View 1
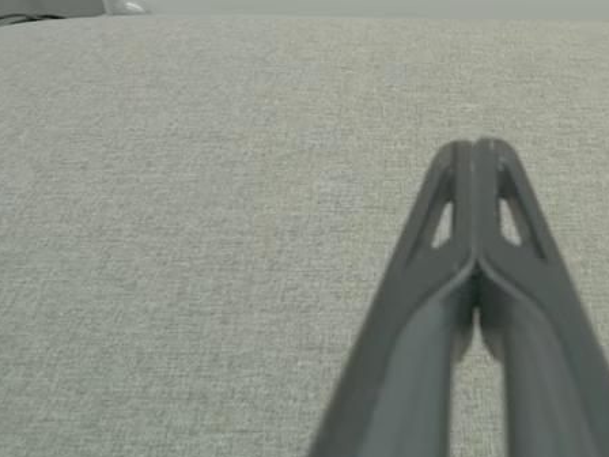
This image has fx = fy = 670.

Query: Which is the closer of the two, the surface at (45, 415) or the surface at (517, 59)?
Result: the surface at (45, 415)
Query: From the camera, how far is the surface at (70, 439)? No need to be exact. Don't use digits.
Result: two hundred forty millimetres
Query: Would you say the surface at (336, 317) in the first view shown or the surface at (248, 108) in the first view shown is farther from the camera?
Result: the surface at (248, 108) in the first view shown
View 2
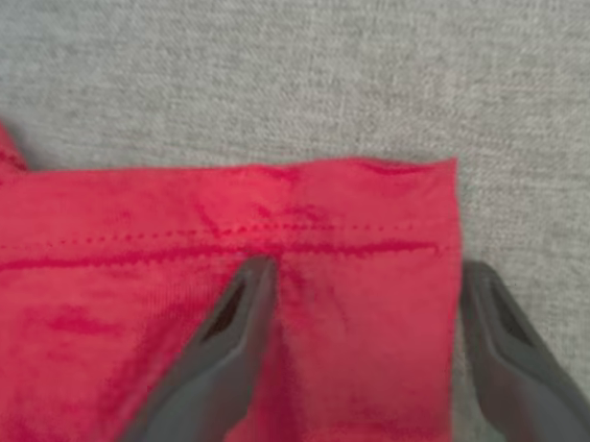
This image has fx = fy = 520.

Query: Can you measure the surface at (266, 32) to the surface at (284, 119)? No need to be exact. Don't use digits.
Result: twenty-three millimetres
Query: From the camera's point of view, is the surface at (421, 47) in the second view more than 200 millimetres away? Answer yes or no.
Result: no
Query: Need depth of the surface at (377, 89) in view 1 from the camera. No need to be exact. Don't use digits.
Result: three hundred fifty-seven millimetres
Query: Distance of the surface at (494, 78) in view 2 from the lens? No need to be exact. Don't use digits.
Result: one hundred fourteen millimetres
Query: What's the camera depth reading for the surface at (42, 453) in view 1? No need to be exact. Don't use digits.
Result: two hundred thirty-eight millimetres
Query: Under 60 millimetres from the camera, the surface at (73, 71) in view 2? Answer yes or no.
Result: no
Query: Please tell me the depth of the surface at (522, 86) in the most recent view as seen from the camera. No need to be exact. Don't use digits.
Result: one hundred twelve millimetres
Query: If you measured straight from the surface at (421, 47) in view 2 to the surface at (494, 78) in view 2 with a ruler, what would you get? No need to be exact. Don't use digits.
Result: eighteen millimetres
